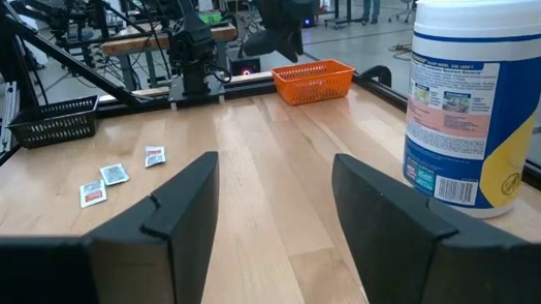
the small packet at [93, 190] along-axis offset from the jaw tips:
29.7 centimetres
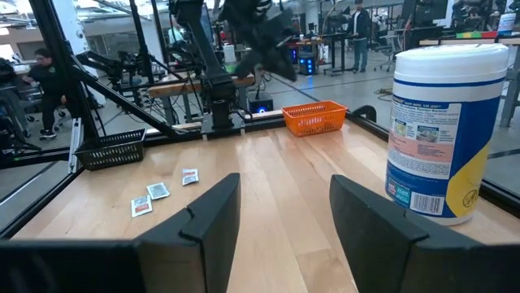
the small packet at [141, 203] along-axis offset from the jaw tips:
30.0 centimetres
